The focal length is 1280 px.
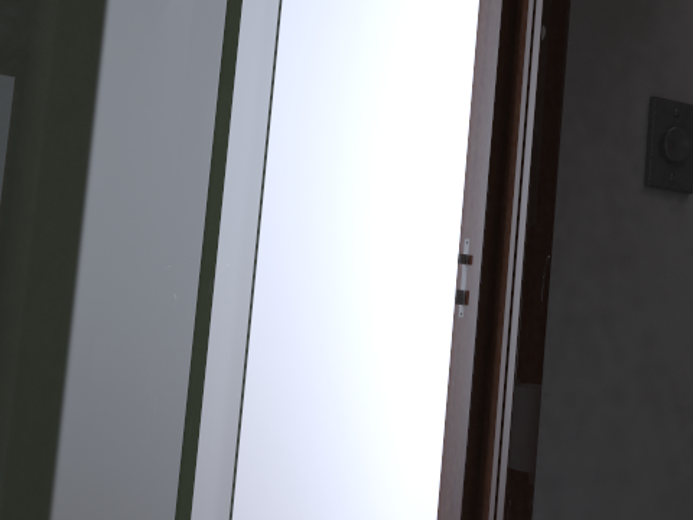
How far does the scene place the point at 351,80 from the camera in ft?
12.4

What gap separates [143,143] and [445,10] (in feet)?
9.92

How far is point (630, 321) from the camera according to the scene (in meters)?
2.25

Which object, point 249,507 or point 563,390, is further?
point 249,507

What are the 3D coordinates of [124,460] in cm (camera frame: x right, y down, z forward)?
(-18, 16, 104)

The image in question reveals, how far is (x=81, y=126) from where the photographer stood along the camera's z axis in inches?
40.2

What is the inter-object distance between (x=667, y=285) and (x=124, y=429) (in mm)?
1464

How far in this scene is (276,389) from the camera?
3.66m

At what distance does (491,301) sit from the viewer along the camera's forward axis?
7.20 ft

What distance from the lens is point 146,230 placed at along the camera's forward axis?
1045 mm

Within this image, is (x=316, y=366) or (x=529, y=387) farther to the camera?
(x=316, y=366)

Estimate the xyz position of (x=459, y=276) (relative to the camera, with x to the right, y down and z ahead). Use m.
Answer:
(0.20, 0.03, 2.26)

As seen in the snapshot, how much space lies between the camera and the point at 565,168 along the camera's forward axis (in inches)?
85.9

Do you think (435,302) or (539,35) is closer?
(539,35)

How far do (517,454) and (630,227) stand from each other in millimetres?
455

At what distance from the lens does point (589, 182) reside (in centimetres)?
221

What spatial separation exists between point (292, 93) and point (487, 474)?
1802 millimetres

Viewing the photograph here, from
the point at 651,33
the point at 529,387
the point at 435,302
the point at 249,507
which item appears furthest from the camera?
the point at 435,302

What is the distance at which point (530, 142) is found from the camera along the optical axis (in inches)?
84.7

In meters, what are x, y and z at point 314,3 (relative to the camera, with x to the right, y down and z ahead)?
(-0.09, -0.75, 3.74)

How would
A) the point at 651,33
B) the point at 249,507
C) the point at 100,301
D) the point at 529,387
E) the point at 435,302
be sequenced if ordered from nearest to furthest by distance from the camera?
the point at 100,301
the point at 529,387
the point at 651,33
the point at 249,507
the point at 435,302

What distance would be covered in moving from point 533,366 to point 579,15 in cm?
61

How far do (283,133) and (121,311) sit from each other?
8.79 ft
